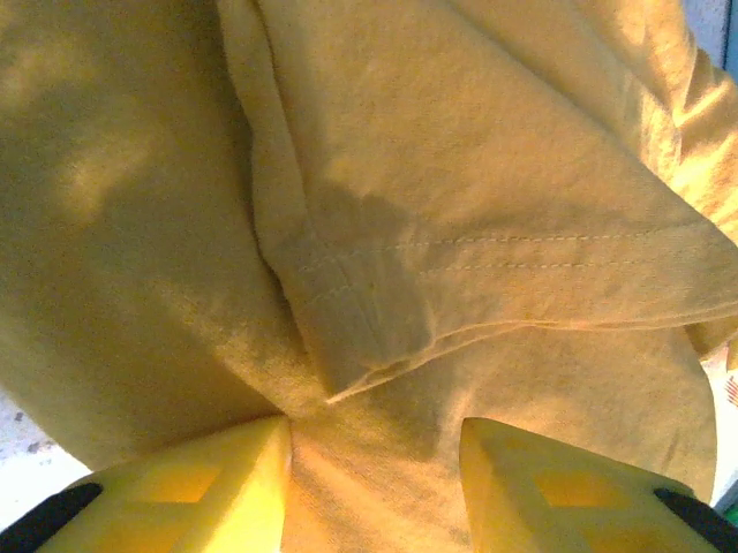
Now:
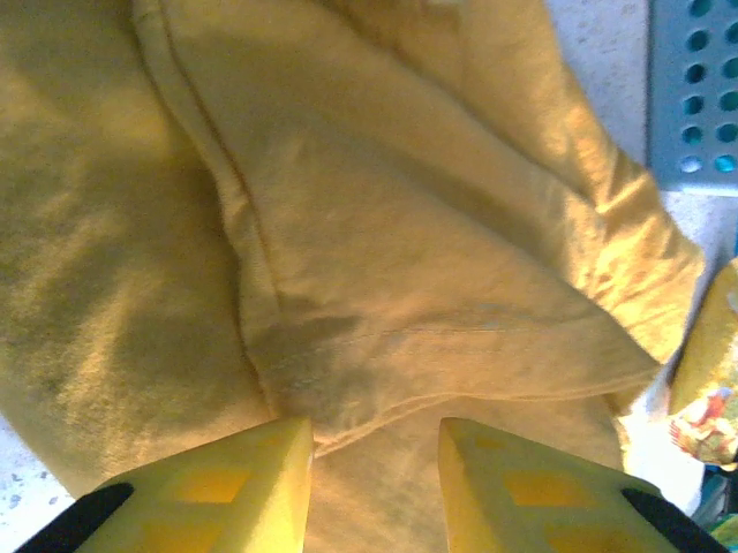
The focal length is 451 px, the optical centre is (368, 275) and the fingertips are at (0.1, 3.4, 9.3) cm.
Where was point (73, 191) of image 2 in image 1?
out of view
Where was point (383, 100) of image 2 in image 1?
out of view
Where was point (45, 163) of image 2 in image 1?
out of view
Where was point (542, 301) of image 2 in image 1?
[635, 201]
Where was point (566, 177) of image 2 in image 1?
[642, 75]
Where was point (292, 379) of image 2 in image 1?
[322, 291]
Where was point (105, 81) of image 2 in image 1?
out of view
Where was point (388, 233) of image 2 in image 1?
[444, 98]
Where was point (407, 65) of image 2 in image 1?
out of view
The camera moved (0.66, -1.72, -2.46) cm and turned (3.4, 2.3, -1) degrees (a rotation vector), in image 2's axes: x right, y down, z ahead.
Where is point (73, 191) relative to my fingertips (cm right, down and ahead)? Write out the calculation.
In image 1: out of view, so can't triangulate
Depth: about 8.3 cm
Right of the camera: about -5.6 cm
Down from the camera: about -1.6 cm
From the fingertips = (right, down, depth) - fingertips = (-5.6, -1.6, 8.3) - (0.1, 3.4, 9.3) = (-5.7, -5.0, -1.0) cm
Between the fingers? no
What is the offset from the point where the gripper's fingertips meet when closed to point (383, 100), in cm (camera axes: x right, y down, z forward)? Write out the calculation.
In image 1: out of view, so can't triangulate
Depth: about 11.3 cm
Right of the camera = (x - centre x) * depth / focal length = (383 - 368) * 11.3 / 451 = 0.4 cm
Down from the camera = (y - centre y) * depth / focal length = (100 - 275) * 11.3 / 451 = -4.4 cm
From the fingertips = (right, down, depth) - fingertips = (0.4, -4.4, 11.3) - (0.1, 3.4, 9.3) = (0.3, -7.8, 2.0) cm
Between the fingers? no
